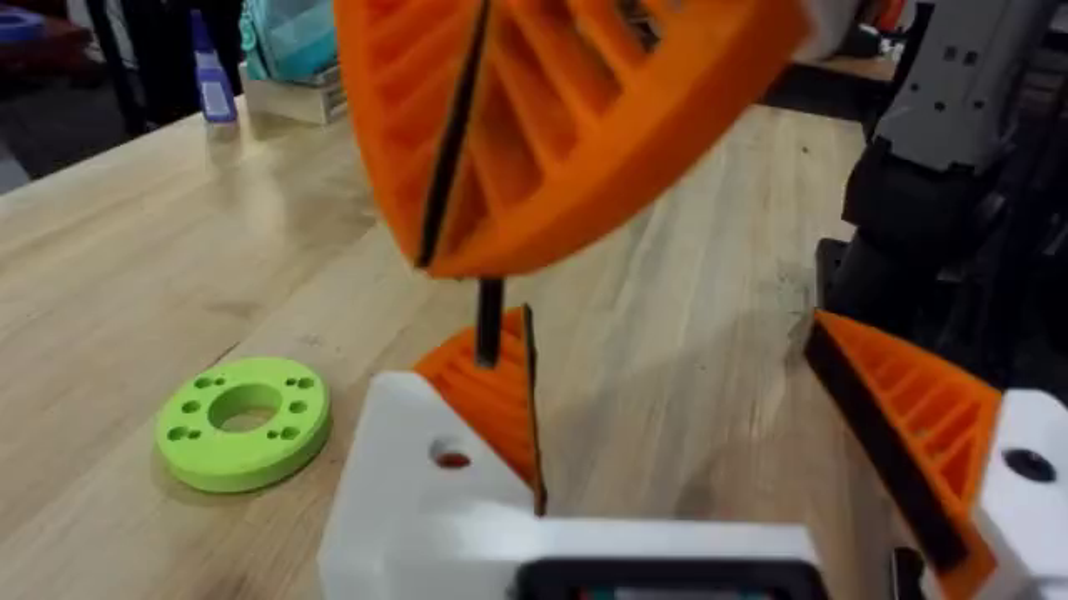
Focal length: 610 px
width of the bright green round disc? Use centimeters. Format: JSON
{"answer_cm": 8.8}

